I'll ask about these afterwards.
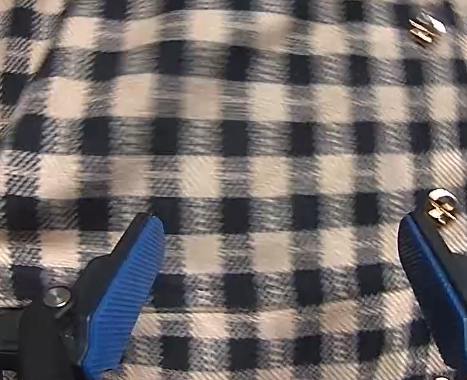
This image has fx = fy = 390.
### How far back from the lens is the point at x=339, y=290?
6 inches

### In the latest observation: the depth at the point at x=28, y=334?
3 inches

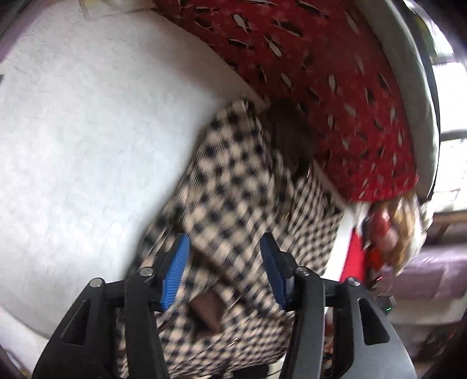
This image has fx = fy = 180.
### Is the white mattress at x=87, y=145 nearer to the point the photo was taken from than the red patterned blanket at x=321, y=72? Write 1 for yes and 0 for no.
1

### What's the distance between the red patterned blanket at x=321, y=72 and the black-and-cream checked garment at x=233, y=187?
11 inches

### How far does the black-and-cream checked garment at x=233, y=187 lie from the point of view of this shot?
9 inches

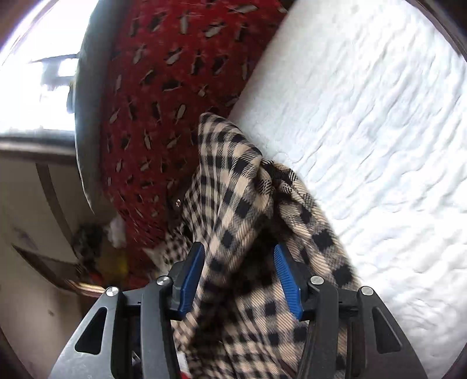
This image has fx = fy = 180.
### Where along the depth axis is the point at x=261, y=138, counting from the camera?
7 inches

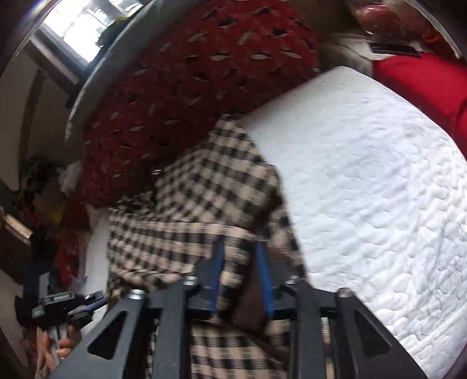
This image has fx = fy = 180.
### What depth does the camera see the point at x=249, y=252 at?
7 inches

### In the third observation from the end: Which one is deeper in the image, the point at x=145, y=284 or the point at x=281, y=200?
the point at x=281, y=200

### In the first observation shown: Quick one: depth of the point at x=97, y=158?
6 inches

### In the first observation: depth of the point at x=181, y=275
6 inches

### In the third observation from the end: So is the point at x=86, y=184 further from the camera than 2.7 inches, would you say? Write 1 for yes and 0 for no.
1

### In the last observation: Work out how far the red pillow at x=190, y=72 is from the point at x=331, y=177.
16 inches

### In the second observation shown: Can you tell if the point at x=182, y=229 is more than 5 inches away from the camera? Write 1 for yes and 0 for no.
1

